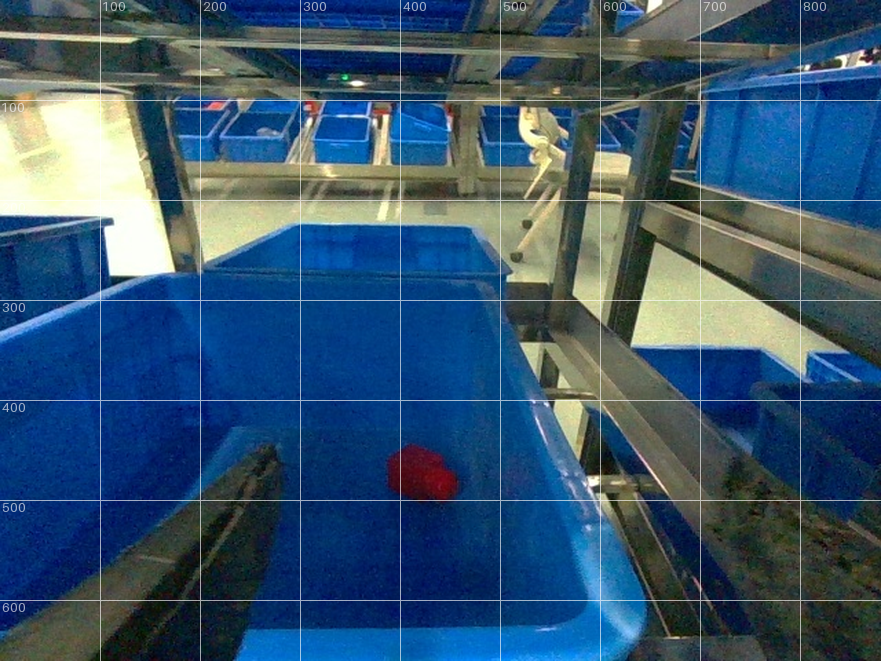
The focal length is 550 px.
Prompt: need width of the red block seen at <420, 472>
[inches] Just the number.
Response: 1.8

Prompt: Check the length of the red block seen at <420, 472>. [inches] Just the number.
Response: 2.6

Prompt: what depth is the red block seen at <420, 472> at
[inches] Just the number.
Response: 18.2

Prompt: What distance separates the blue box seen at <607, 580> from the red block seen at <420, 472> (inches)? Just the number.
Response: 12.2

